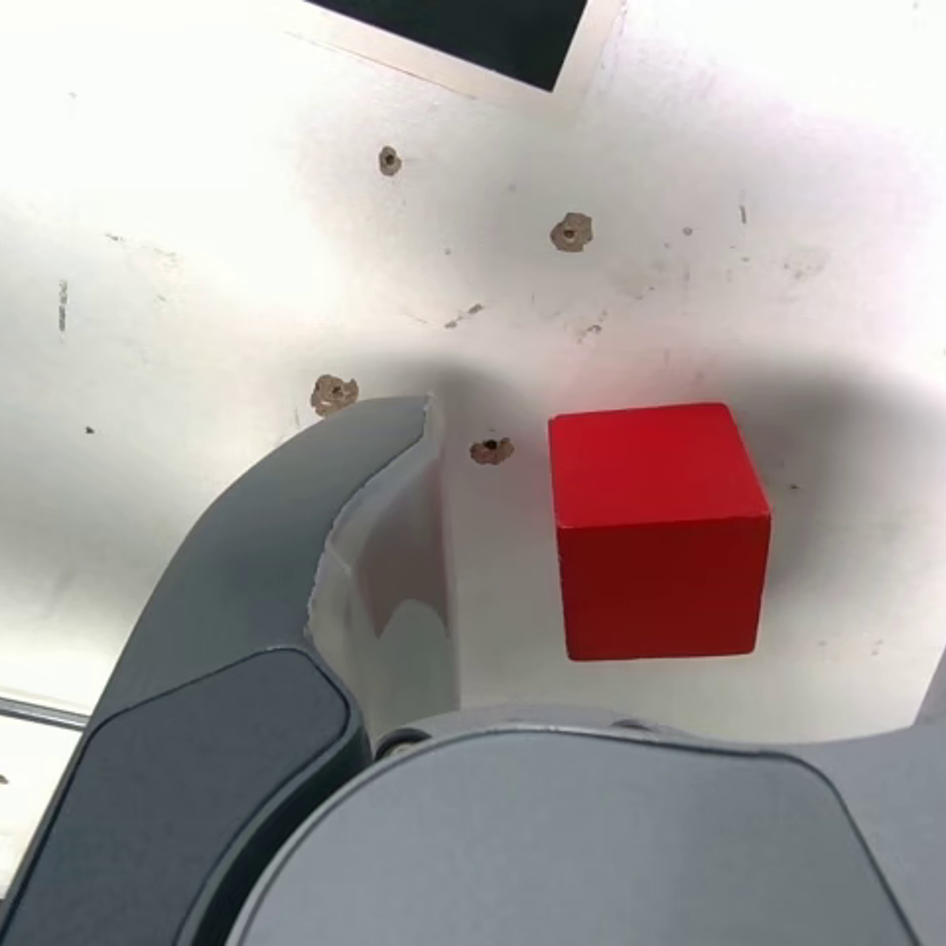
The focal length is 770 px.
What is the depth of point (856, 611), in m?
0.206
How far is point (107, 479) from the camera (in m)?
0.200
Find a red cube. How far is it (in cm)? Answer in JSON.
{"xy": [663, 511], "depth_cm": 14.0}
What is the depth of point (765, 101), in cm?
13.5
